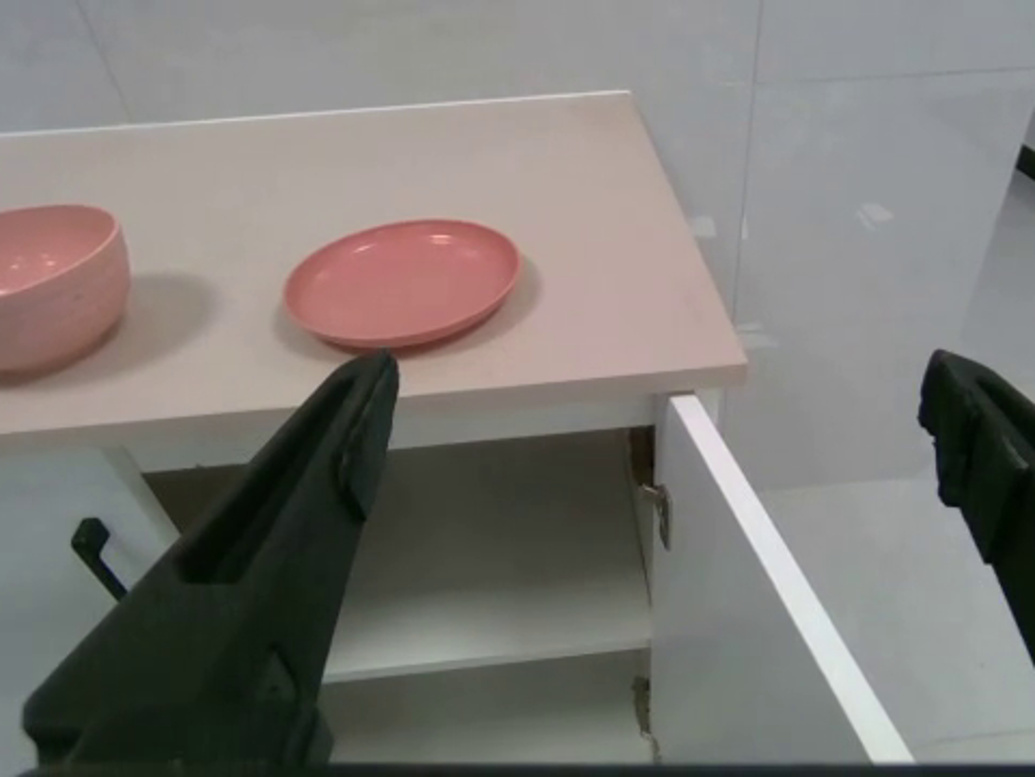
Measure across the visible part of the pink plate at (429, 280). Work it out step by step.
True size: about 16.6 cm
Opposite edges: (284, 299), (520, 269)
Size in the image = sqrt((520 - 284)^2 + (299 - 269)^2) = 238 px
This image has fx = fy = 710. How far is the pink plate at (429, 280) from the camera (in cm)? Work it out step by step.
Distance from the camera = focal length * true size / size in the image = 710 * 16.6 / 238 = 49.5 cm
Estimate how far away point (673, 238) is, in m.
0.574
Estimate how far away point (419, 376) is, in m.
0.444
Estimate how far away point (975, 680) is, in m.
1.036
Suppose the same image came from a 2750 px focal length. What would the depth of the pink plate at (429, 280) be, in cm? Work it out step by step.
Distance from the camera = focal length * true size / size in the image = 2750 * 16.6 / 238 = 191.8 cm
